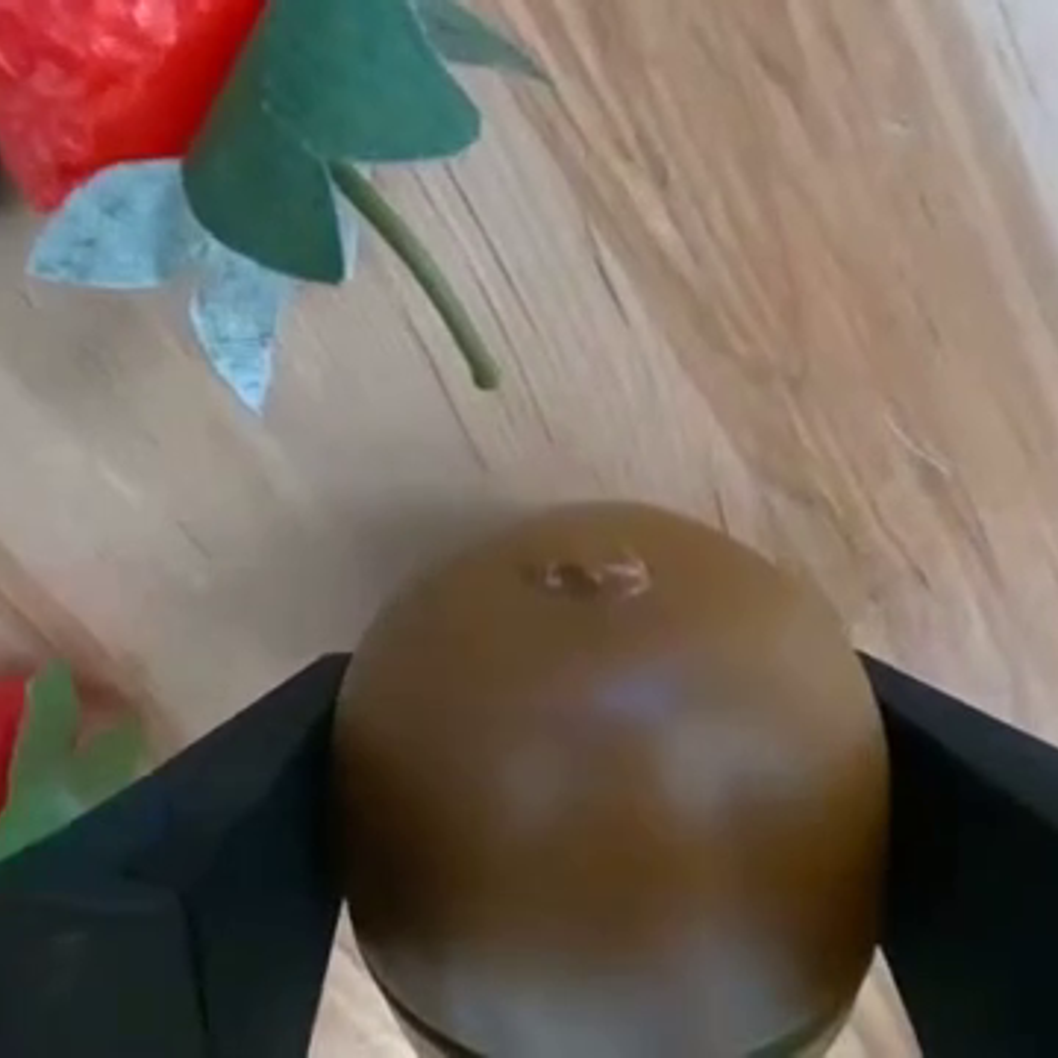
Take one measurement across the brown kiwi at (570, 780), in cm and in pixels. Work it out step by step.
True size ≈ 4.6 cm
Opposite edges: (339, 780), (886, 780)
Size in pixels = 886 - 339 = 547 px
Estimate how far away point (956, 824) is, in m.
0.078
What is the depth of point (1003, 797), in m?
0.072
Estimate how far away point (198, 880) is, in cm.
6.3
